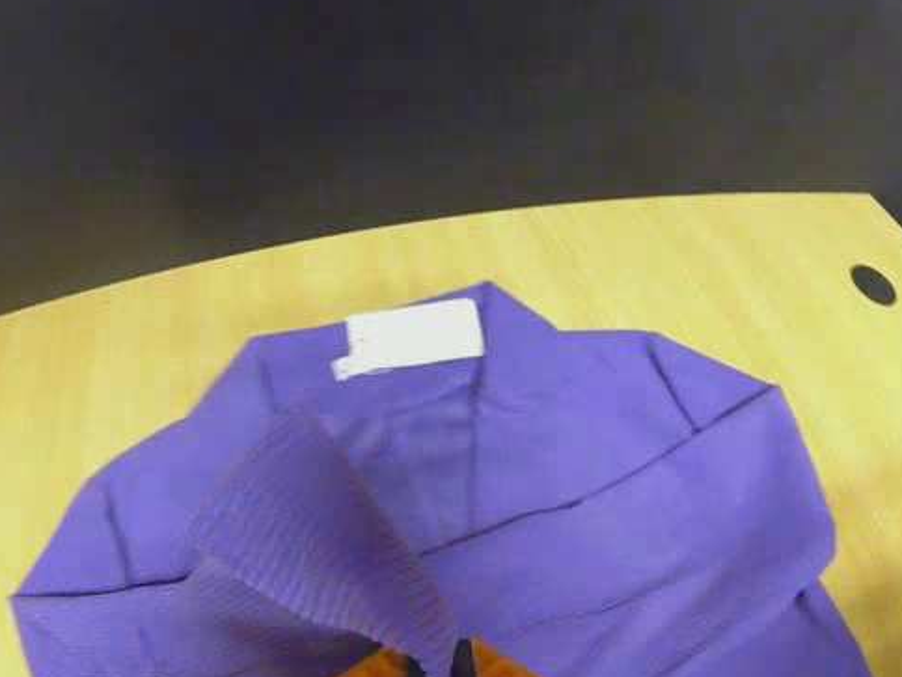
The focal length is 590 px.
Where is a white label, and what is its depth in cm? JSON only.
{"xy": [416, 334], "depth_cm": 43.0}
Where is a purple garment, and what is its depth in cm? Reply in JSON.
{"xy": [541, 498], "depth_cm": 34.8}
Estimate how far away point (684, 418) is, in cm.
38.5
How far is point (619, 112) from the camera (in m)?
0.381
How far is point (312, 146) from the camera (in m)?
0.368
